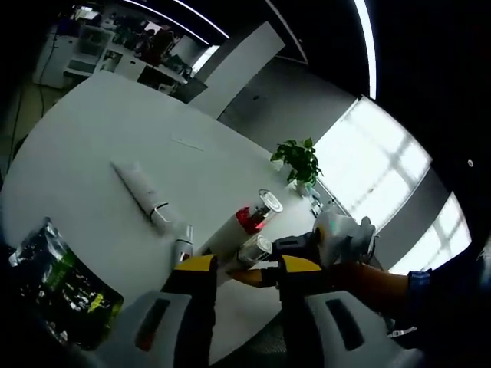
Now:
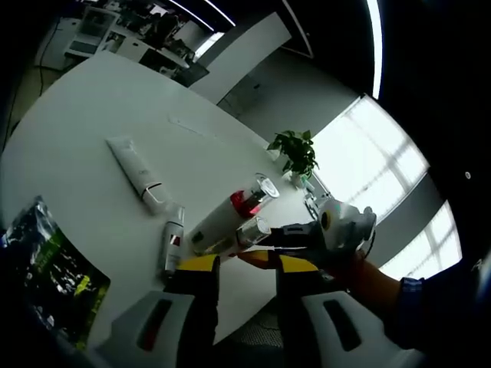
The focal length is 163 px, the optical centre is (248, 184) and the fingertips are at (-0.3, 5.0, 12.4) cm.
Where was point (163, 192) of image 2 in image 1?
[170, 211]
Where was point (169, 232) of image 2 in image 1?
[179, 250]
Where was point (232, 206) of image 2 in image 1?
[238, 223]
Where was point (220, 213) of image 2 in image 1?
[227, 229]
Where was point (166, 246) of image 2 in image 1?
[176, 263]
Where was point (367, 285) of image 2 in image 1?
[370, 285]
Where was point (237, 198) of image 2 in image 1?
[242, 214]
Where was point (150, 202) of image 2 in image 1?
[159, 222]
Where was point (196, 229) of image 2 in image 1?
[204, 246]
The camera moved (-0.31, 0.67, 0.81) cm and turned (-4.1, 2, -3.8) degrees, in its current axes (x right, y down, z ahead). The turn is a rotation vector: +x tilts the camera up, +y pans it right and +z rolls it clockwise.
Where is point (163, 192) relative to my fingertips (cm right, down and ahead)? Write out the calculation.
In image 1: (170, 211)
Lens distortion: small
With the camera's turn undone = (170, 211) rotated by (4.1, -2, 3.8) degrees = (162, 194)
Shift in y = 194 - 192 = 2 px, too small to triangulate
Estimated depth ≈ 24.0 cm
Right of the camera ≈ -14.0 cm
Down from the camera ≈ 1.3 cm
From the fingertips = (right, down, depth) - fingertips = (-14.0, 1.3, 24.0) - (-0.3, 5.0, 12.4) = (-13.7, -3.7, 11.6) cm
If I closed now, would that point be between the fingertips? no
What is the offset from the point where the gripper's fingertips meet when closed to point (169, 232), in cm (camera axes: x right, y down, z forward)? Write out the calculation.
In image 1: (179, 250)
Lens distortion: too large to triangulate
Estimated depth ≈ 20.4 cm
Right of the camera ≈ -11.2 cm
Down from the camera ≈ 6.9 cm
From the fingertips = (right, down, depth) - fingertips = (-11.2, 6.9, 20.4) - (-0.3, 5.0, 12.4) = (-10.9, 1.9, 8.0) cm
If I closed now, would that point be between the fingertips? no
